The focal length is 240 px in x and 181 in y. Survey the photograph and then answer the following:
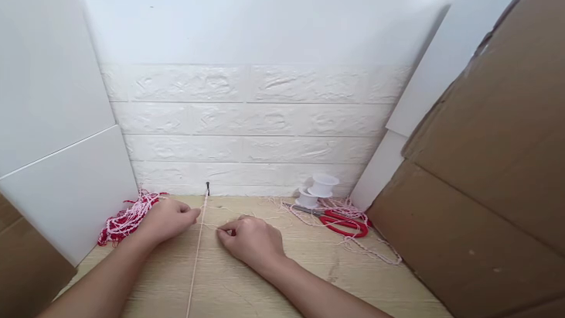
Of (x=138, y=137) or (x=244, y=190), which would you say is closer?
(x=138, y=137)

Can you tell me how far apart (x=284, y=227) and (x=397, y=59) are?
0.399m

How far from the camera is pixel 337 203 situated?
0.571 metres

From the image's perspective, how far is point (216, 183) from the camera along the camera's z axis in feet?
1.733

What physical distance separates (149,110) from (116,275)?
348mm

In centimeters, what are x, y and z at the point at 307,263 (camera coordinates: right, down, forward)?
(4.1, 22.3, 39.0)

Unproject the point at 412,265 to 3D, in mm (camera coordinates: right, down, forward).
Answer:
(198, 223, 417)

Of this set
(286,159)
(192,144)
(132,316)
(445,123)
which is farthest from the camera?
(286,159)

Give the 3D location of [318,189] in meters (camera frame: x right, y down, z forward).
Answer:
(0.072, 0.086, 0.542)

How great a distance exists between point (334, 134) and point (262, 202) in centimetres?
23.4

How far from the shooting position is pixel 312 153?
20.67 inches

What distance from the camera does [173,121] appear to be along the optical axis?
1.393ft

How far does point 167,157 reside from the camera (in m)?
0.467

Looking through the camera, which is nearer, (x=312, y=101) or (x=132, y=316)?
(x=132, y=316)

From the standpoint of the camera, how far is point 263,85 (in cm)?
42.5

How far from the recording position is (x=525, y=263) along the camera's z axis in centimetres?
30.7

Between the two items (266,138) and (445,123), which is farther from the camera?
(266,138)

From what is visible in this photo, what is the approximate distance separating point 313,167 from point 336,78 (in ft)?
0.712

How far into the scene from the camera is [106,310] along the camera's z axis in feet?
0.690

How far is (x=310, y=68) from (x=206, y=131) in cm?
21.1

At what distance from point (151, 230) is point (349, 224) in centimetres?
37.3

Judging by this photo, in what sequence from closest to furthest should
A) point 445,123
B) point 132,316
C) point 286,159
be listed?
point 132,316
point 445,123
point 286,159

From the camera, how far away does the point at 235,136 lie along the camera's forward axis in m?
0.466
